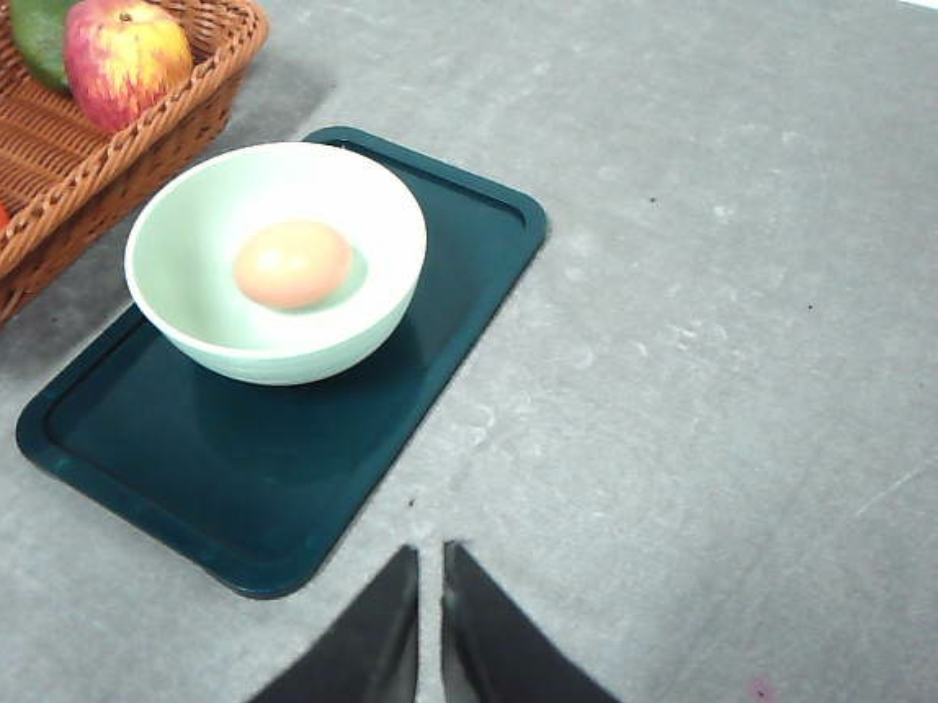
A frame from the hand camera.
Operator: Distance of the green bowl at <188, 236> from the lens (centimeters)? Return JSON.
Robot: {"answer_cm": 36.3}
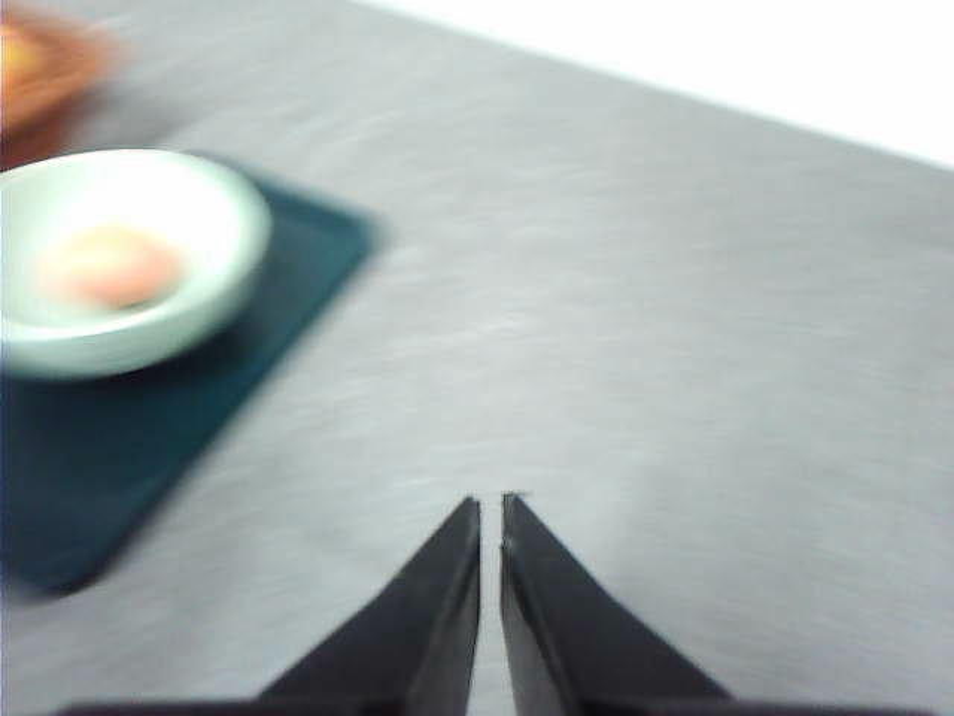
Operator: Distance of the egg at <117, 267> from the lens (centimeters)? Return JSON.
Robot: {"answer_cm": 35.6}
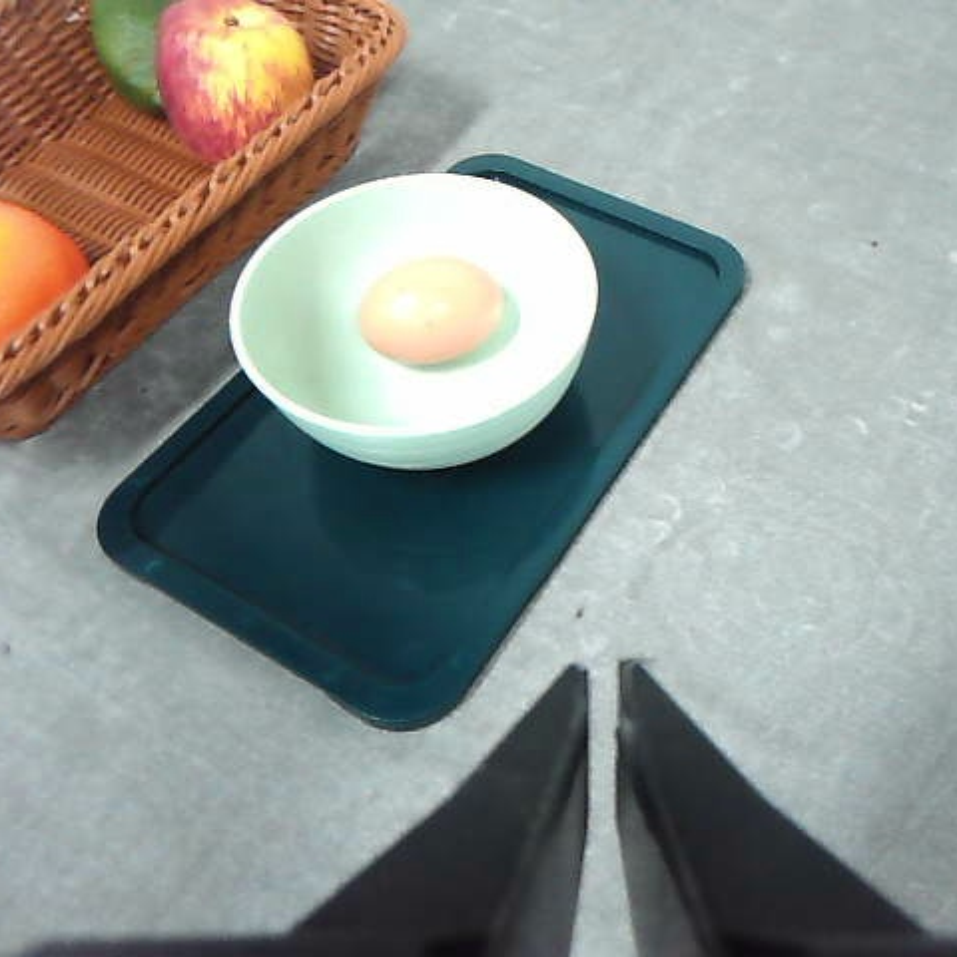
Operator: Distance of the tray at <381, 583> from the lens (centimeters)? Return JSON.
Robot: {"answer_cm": 33.6}
